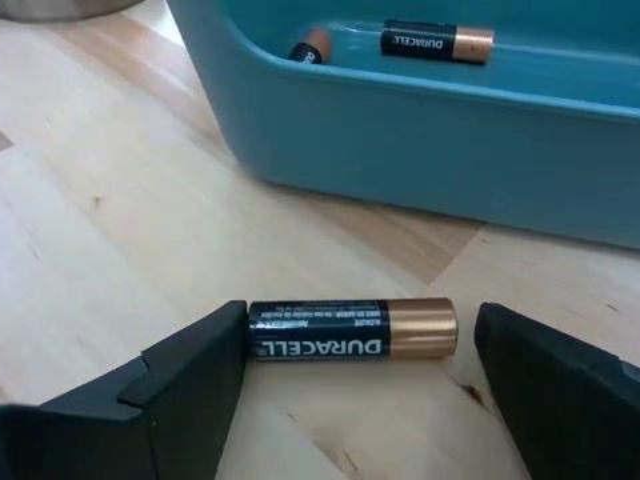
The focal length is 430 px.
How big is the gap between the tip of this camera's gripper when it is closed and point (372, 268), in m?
0.016

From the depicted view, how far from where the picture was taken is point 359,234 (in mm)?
127

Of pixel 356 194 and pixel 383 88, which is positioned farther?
pixel 356 194

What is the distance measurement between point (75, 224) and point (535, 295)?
0.132 m

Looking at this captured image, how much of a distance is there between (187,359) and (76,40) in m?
0.193

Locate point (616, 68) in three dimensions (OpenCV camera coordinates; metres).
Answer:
(0.128, -0.074, 0.185)

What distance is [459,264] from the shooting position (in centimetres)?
12.2

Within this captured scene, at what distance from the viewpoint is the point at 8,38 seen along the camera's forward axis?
20.0 cm

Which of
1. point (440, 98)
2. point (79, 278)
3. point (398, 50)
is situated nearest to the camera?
point (440, 98)

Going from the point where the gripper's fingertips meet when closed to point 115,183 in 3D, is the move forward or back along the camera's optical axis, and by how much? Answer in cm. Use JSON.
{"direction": "forward", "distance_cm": 3.0}

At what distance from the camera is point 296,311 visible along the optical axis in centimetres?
9.9

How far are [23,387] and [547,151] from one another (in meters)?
0.130

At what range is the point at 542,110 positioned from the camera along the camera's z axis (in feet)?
0.294

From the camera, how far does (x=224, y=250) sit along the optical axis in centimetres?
12.2

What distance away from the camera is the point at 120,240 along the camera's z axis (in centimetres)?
12.3

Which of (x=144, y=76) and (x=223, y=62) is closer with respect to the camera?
(x=223, y=62)

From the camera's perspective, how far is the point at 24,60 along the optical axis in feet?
0.617

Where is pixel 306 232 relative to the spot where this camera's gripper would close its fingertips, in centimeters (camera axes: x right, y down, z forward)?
(-1.5, -2.2, 1.8)

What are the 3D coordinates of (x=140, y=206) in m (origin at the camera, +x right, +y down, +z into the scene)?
(-0.055, -0.010, 0.133)

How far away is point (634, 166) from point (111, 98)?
17.5 cm

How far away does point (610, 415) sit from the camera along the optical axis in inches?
2.41

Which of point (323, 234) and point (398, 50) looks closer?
point (323, 234)

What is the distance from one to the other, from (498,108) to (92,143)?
132mm

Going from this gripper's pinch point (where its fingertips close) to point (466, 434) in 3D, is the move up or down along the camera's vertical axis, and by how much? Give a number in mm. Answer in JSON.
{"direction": "down", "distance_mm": 21}

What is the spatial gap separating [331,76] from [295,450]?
80mm

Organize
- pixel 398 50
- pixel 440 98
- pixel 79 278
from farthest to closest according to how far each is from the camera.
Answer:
pixel 398 50 → pixel 79 278 → pixel 440 98

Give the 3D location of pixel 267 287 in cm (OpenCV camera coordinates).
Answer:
(-1.4, 1.3, 11.4)
